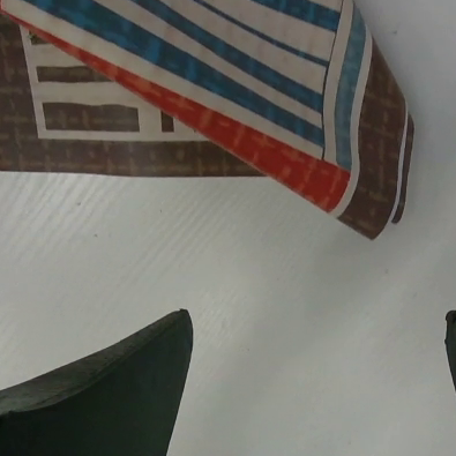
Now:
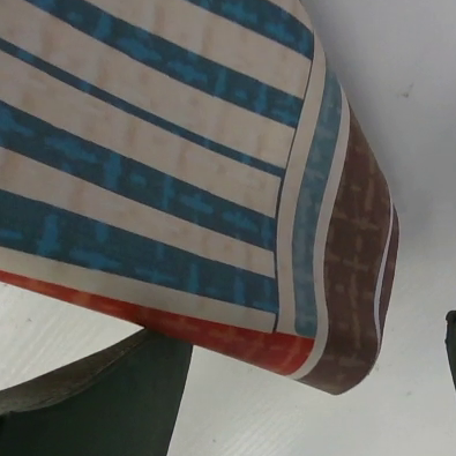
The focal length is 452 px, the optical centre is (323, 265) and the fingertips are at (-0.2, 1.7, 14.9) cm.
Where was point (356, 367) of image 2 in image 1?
[382, 203]
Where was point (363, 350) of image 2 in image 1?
[385, 190]
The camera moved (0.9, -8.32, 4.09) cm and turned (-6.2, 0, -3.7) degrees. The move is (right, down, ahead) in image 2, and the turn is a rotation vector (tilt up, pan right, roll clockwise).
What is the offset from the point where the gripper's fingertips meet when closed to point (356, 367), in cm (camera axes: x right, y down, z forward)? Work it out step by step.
In image 1: (382, 203)
Lens distortion: small
Corrected for the turn = (382, 203) rotated by (6.2, 0, 3.7) degrees = (389, 156)
Disparity in y = 156 - 367 = -211 px
Pixels from centre = 156 - 265 = -109 px
Depth = (focal length · move down - pixels from centre · move ahead) / disparity = (452 · (-8.32) - (-109) · 4.09) / (-211) = (-3760.64 - (-445.81)) / (-211) = -3314.83 / (-211) = 15.7 cm
Right of the camera = (x - centre x) · depth / focal length = (356 - 323) · 15.7 / 452 = 1.1 cm
Down from the camera = (y - centre y) · depth / focal length = (367 - 265) · 15.7 / 452 = 3.5 cm
From the fingertips = (right, down, depth) - fingertips = (1.1, 3.5, 15.7) - (-0.2, 1.7, 14.9) = (1.3, 1.8, 0.8) cm
Would closing now pinch that exact spot? maybe
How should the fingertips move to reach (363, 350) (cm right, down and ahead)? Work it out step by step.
In image 1: (385, 190)
Lens distortion: small
Corrected for the turn = (385, 190) rotated by (6.2, 0, 3.7) degrees = (393, 143)
Disparity in y = 143 - 350 = -207 px
Pixels from centre = 143 - 265 = -122 px
Depth = (focal length · move down - pixels from centre · move ahead) / disparity = (452 · (-8.32) - (-122) · 4.09) / (-207) = (-3760.64 - (-498.98)) / (-207) = -3261.66 / (-207) = 15.8 cm
Right of the camera = (x - centre x) · depth / focal length = (363 - 323) · 15.8 / 452 = 1.4 cm
Down from the camera = (y - centre y) · depth / focal length = (350 - 265) · 15.8 / 452 = 3.0 cm
From the fingertips = (right, down, depth) - fingertips = (1.4, 3.0, 15.8) - (-0.2, 1.7, 14.9) = (1.6, 1.3, 0.9) cm
Would closing now pinch that exact spot? maybe
